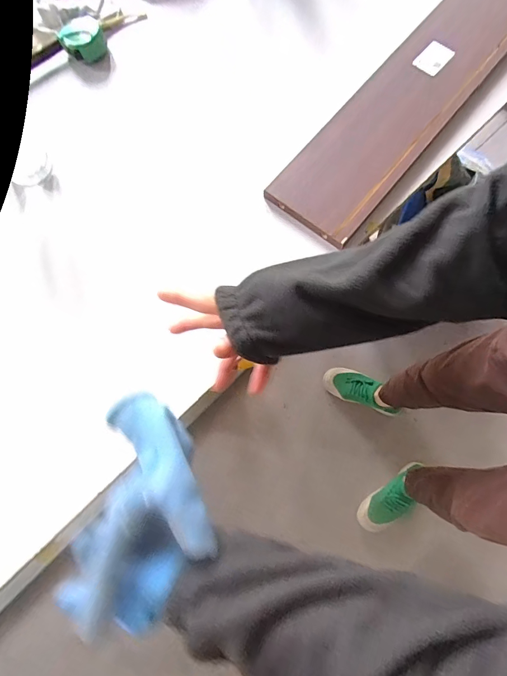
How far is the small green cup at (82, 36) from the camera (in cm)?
61.2
